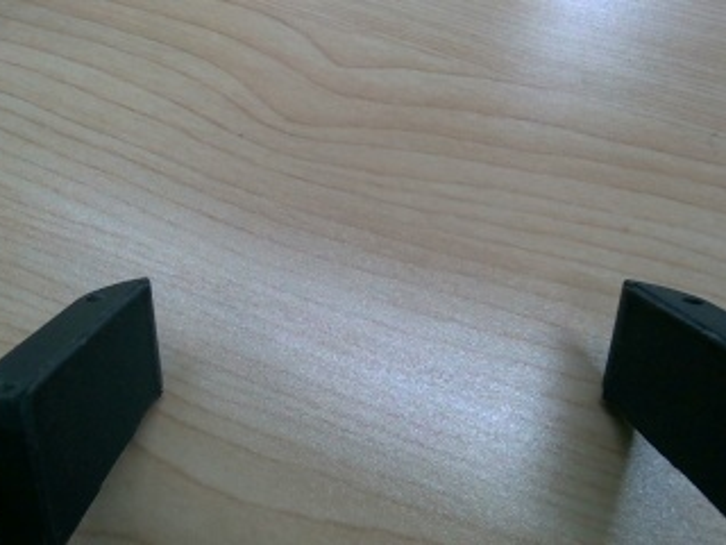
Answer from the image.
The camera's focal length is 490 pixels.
point (661,364) distance to camera - 3.0 inches
point (234,119) depth - 5.1 inches
3D distance between point (507,196) and point (661,364) - 2.3 inches
depth to point (441,266) - 4.4 inches
point (130,475)-point (507,196) closer to camera - Point (130,475)
point (393,480) distance to camera - 3.6 inches
